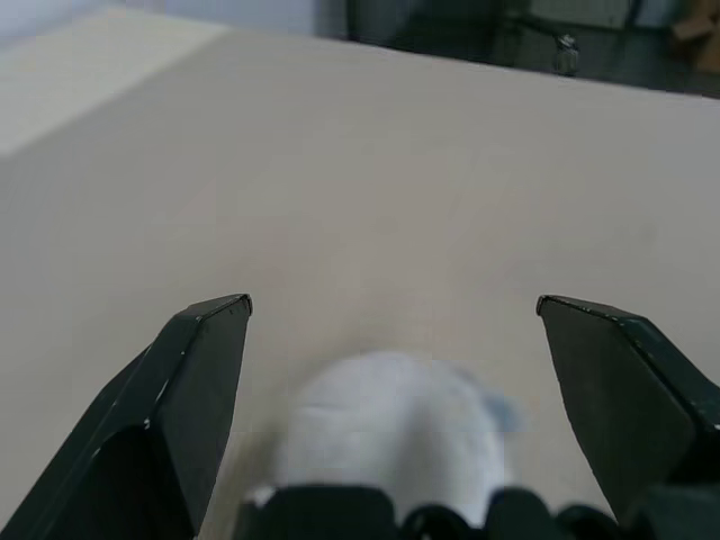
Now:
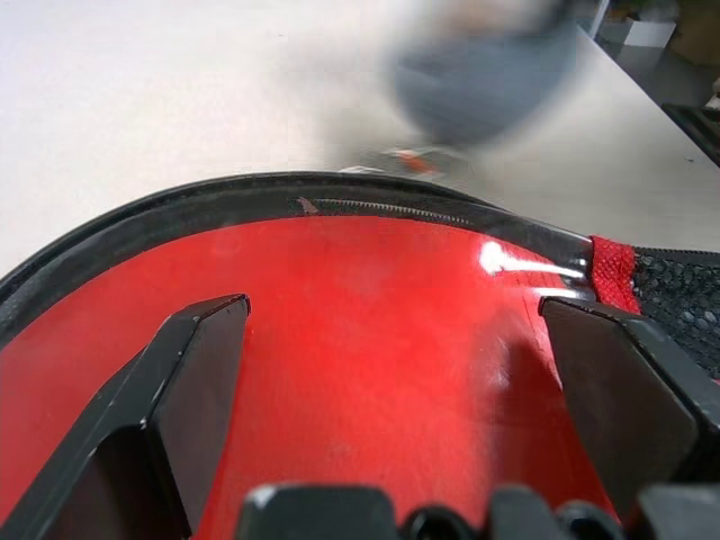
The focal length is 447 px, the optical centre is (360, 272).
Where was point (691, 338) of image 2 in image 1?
out of view
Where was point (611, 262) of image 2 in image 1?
out of view
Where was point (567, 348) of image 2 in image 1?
on the gripper
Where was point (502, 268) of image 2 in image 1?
out of view
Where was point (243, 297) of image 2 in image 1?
on the gripper
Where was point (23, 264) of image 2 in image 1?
out of view
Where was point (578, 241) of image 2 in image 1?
out of view
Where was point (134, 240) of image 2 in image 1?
out of view
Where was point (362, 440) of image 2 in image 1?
out of view
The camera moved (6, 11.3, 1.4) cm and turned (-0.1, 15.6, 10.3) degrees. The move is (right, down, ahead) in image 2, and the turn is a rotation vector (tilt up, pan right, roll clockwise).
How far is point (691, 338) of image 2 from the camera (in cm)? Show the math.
Match in image 1: out of view, so can't triangulate
Estimated depth ≈ 11.2 cm
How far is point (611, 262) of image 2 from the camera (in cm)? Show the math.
Match in image 1: out of view, so can't triangulate
Estimated depth ≈ 12.7 cm
